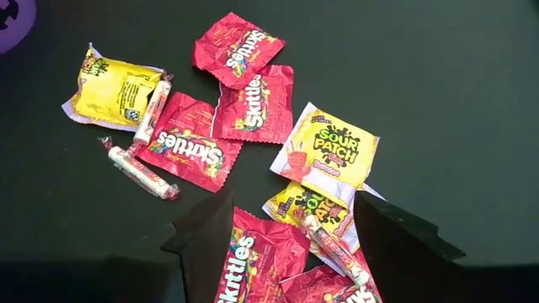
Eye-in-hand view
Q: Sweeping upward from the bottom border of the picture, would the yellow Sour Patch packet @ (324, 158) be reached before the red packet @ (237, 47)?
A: Yes
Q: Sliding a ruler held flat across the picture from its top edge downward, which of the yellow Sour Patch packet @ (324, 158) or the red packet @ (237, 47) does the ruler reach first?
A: The red packet
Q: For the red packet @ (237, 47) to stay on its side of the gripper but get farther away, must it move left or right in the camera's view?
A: Left
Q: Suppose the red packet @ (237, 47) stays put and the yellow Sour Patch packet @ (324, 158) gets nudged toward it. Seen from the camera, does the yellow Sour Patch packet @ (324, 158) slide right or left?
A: Left
